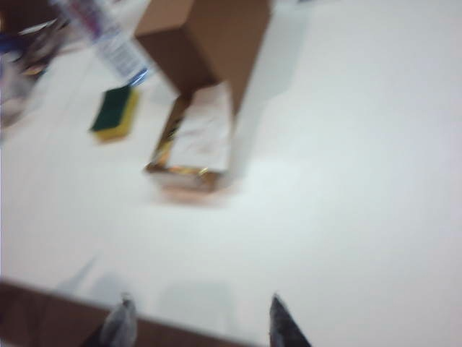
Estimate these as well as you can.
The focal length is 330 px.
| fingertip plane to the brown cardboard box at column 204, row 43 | 40.5 centimetres |
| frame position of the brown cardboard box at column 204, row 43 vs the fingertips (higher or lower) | higher |
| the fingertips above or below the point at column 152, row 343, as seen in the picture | above |
